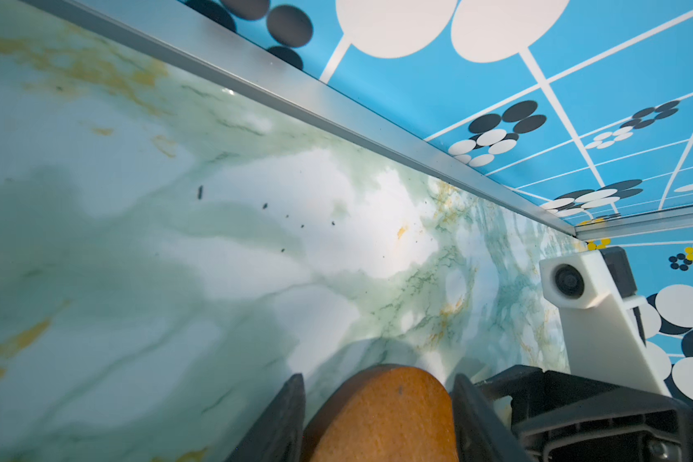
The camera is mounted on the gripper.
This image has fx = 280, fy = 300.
What is the lateral distance, with direction, from the gripper tips to the scuffed brown disc at 379,435? 0.002m to the right
What's the image-vertical offset of the scuffed brown disc at 379,435 from the gripper's line in the wrist camera? 0.024m down
